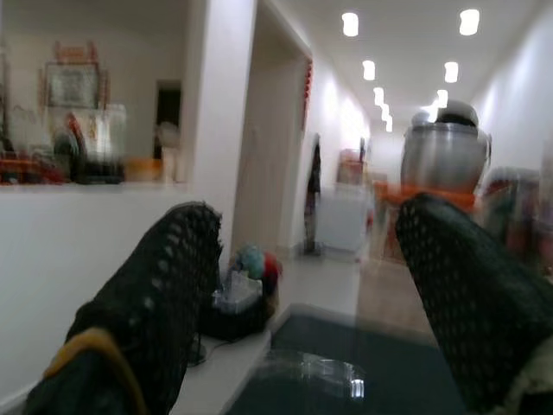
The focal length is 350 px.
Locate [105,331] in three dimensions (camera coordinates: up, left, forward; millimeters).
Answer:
(-23, 31, 63)

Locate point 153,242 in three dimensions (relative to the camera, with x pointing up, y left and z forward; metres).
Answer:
(-0.009, 0.028, 0.078)

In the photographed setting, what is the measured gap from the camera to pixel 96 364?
6.1 centimetres

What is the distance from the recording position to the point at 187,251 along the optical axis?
79 mm

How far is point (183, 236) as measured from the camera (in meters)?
0.082

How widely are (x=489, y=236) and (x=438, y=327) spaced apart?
0.073 feet

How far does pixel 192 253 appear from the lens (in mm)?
80

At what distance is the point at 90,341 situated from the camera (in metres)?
0.062

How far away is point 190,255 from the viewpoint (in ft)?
0.259

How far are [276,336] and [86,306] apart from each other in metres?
0.772

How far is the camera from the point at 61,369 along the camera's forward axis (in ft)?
0.201

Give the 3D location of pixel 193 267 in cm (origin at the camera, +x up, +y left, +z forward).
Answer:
(-1.5, 1.9, 7.8)

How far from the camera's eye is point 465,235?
0.242 feet

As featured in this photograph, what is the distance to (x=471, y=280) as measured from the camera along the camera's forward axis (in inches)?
2.64
